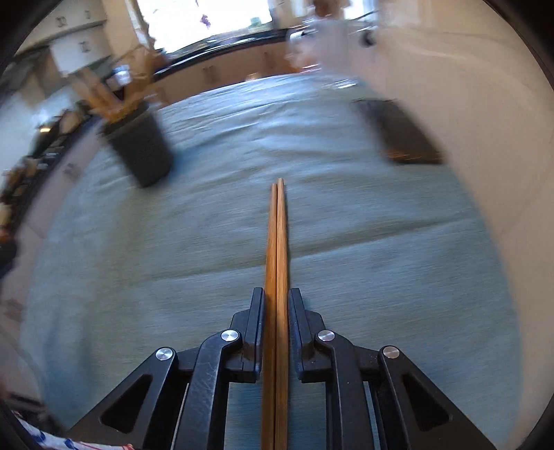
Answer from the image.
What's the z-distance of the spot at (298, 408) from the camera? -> Looks like 9 cm.
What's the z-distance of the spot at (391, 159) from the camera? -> Looks like 19 cm.
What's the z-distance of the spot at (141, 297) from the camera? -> Looks like 15 cm.
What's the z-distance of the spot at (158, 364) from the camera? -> Looks like 6 cm.
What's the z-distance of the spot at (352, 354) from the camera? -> Looks like 7 cm.
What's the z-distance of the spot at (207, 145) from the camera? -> Looks like 26 cm.
